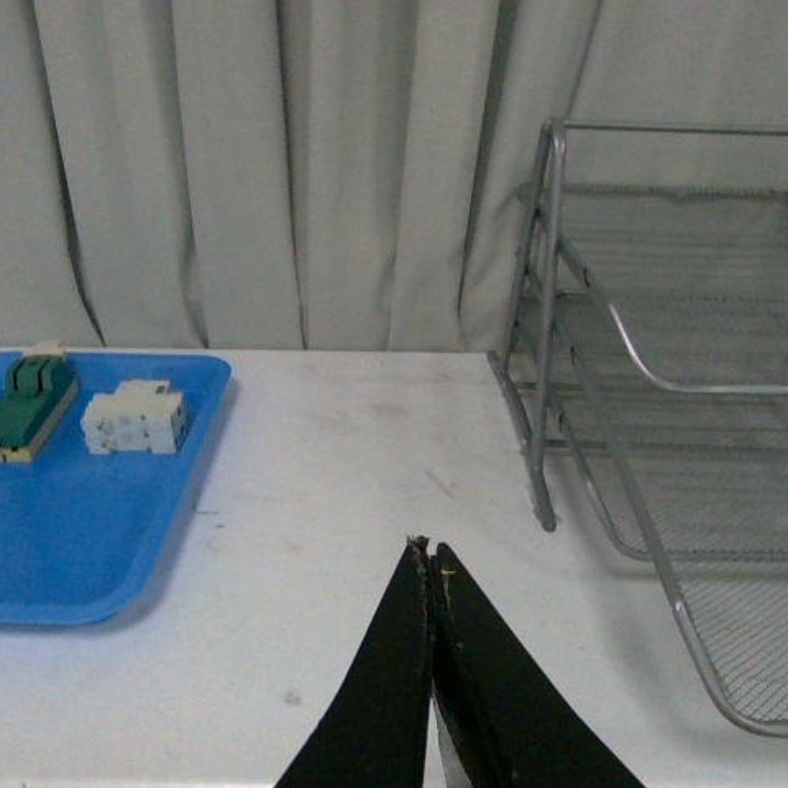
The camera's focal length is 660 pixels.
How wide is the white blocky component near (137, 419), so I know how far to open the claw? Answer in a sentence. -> In reality, the white blocky component near (137, 419) is 3.3 inches wide.
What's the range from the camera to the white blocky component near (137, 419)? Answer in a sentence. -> The distance from the camera to the white blocky component near (137, 419) is 21.7 inches.
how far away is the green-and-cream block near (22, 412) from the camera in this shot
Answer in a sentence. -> The distance from the camera to the green-and-cream block near (22, 412) is 22.2 inches.
